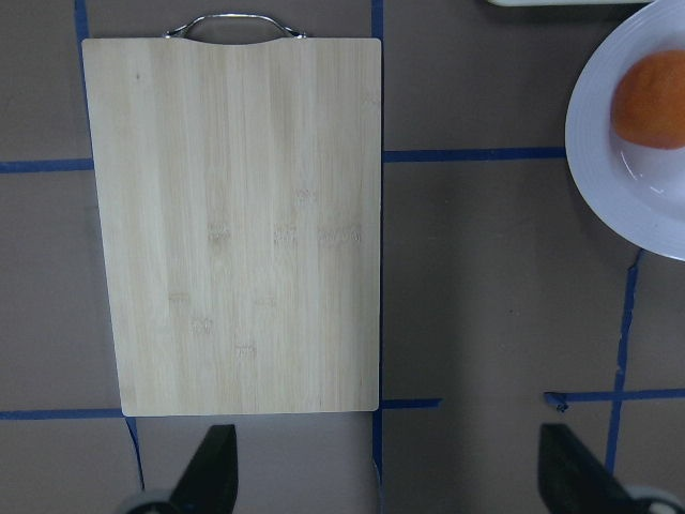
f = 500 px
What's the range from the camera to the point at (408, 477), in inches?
20 in
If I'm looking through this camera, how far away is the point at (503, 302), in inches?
18 in
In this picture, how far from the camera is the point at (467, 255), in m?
0.46 m
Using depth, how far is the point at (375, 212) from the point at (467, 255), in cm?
10 cm
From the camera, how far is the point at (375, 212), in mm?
433 mm
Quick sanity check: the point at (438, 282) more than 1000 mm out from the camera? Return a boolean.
false
